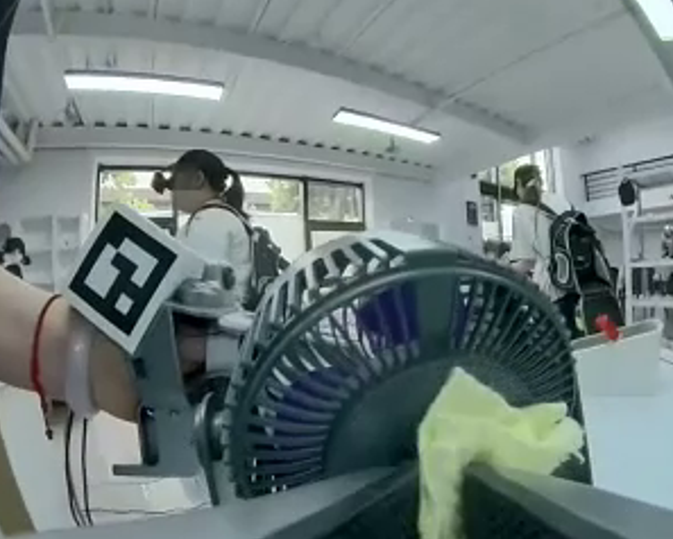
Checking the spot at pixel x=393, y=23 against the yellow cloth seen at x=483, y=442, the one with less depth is the yellow cloth seen at x=483, y=442.
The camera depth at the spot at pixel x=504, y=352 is 0.111 m.
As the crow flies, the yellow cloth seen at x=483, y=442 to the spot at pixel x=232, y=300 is 0.206 m.
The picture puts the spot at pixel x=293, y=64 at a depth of 2.593 m.
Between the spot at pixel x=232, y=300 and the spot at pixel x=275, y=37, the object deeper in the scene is the spot at pixel x=275, y=37.
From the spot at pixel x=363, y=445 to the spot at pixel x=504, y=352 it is 0.060 m.
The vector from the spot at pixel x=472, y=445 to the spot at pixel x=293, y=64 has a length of 3.033 m.
